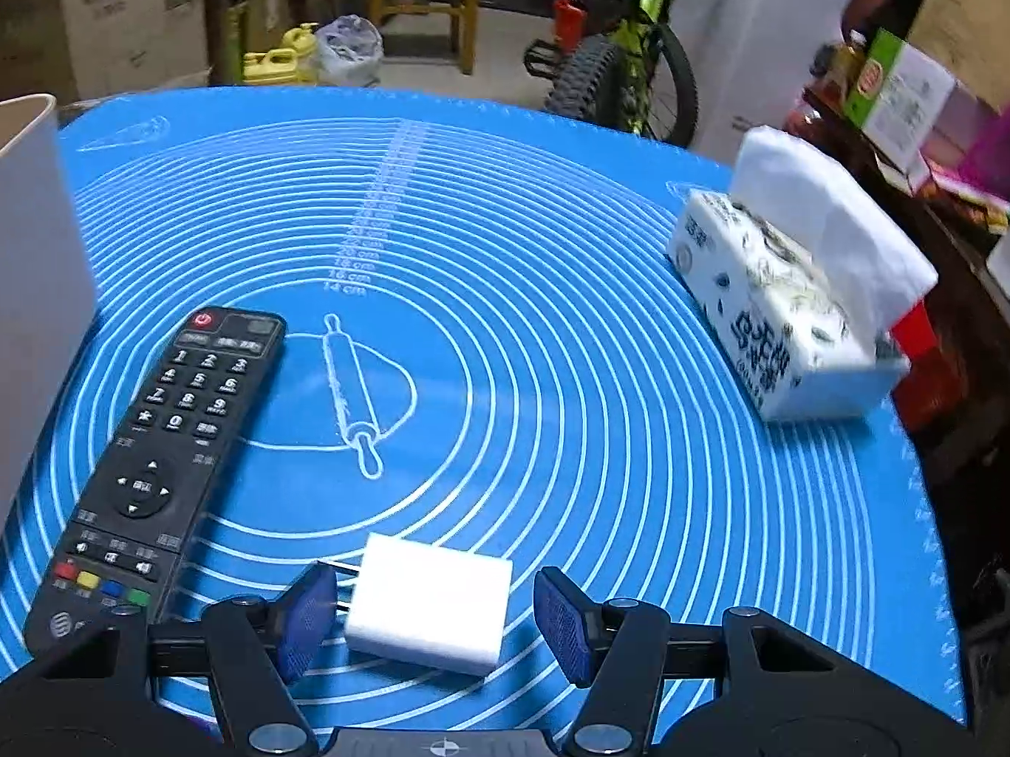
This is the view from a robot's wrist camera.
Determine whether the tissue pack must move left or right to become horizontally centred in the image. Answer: Left
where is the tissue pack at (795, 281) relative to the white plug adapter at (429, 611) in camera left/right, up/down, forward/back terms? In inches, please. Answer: 7.1 in right, 5.2 in up, 2.8 in forward
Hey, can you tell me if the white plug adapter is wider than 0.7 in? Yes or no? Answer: Yes
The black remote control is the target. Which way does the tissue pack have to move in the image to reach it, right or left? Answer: Left
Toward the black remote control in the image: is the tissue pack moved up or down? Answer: Down
